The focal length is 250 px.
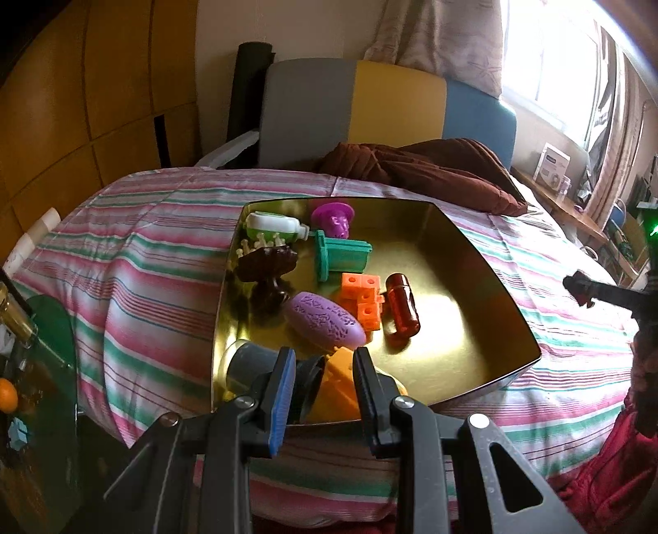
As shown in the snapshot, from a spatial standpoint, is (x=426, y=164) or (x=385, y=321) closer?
(x=385, y=321)

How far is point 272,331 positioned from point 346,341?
79 mm

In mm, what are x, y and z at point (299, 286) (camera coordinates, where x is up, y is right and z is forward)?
(0, -27, 280)

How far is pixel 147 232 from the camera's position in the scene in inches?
13.61

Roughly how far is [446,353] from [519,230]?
0.461m

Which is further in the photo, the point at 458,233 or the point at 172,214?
the point at 172,214

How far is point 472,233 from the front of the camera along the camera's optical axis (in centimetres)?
40.5

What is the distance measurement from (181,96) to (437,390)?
152.1cm

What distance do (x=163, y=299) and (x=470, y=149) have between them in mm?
778

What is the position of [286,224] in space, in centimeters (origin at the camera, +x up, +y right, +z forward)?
(7.3, -4.3, 29.0)

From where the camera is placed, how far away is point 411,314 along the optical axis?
23.2cm

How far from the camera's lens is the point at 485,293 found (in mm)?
248

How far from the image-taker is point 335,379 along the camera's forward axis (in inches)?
6.99

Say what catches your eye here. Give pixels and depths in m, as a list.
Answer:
- striped bed [144,247]: 0.322 m
- gold tray [514,306]: 0.201 m
- white-and-green bottle [274,226]: 0.282 m
- brown blanket [424,173]: 0.474 m
- red-brown capsule [403,310]: 0.237 m
- grey cylinder [251,364]: 0.155 m

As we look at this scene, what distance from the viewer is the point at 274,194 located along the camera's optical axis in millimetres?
437

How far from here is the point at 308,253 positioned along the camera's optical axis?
0.321 m

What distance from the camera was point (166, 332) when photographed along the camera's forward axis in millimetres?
224

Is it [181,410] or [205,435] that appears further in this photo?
[181,410]
